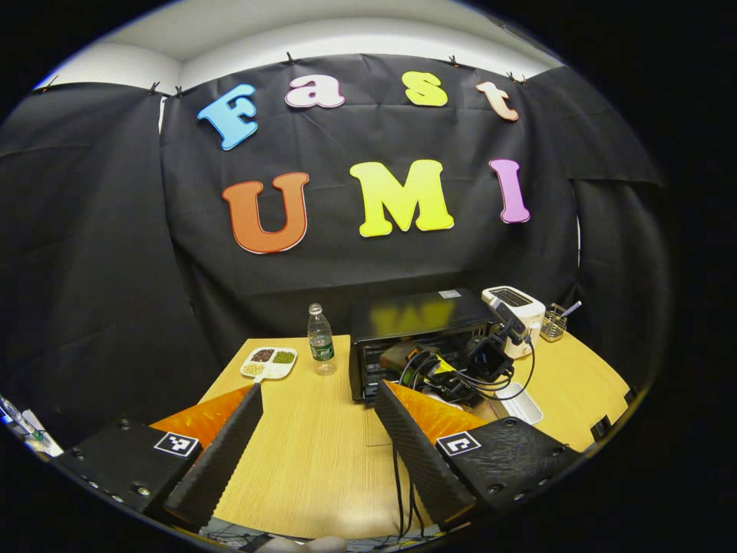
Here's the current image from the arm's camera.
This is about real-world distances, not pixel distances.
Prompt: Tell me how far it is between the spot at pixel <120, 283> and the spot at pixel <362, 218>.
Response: roughly 0.819 meters

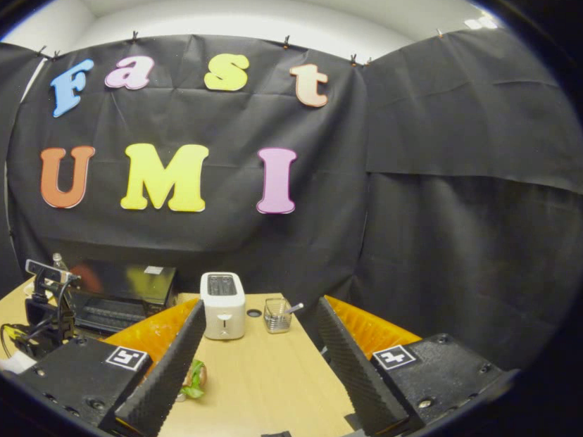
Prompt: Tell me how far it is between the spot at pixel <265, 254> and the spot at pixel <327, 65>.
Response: roughly 1.086 meters

